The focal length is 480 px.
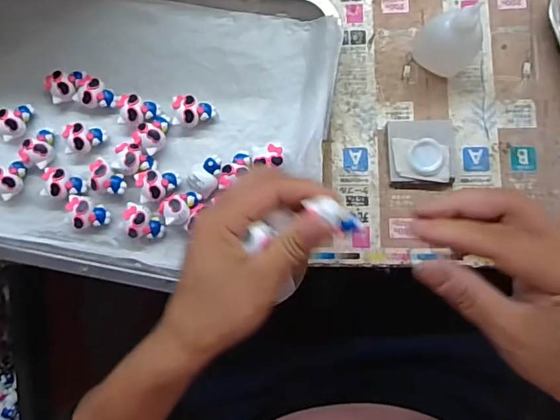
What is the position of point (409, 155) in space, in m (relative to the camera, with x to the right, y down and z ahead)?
(0.101, -0.044, 0.381)

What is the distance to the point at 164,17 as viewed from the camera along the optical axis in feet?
1.314

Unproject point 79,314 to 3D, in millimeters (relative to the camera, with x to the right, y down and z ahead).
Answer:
(-296, 153, 702)

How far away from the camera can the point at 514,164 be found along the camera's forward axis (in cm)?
39.5

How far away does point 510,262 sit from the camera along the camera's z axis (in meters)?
0.253

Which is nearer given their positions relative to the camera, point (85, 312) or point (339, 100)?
point (339, 100)

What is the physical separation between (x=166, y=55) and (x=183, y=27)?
2.9cm

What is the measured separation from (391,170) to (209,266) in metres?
0.181

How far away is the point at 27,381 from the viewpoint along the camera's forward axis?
0.548 meters

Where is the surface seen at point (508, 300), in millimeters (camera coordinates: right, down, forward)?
(118, 46, 263)

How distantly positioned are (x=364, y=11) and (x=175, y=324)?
0.298 m

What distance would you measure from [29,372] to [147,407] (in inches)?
13.08

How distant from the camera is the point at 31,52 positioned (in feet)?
1.310

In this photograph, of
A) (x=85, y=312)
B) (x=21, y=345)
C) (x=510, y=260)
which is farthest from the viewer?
(x=85, y=312)

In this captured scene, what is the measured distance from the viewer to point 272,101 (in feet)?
1.285

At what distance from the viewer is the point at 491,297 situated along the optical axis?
26.4 centimetres

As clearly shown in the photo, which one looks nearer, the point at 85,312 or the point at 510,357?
the point at 510,357

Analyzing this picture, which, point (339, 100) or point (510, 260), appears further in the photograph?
point (339, 100)

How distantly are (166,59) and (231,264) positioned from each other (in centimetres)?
20.9

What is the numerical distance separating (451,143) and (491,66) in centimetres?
7.6

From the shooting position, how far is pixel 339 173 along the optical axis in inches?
15.45

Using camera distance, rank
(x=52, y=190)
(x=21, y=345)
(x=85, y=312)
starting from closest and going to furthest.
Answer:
(x=52, y=190)
(x=21, y=345)
(x=85, y=312)

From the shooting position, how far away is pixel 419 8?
1.327 ft
